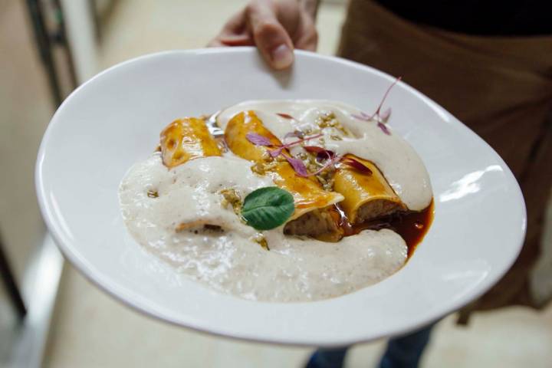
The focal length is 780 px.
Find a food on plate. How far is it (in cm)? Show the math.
Location: (280, 198)
Edges: (121, 198), (432, 198)
Apparent size = 432 - 121 = 311 px
Real size ≈ 19.4 cm
Distance from the camera = focal length × real size / apparent size = 780 × 19.4 / 311 = 48.7 cm
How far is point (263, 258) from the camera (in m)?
0.450
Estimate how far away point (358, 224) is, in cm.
50.9
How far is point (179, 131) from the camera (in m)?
0.526
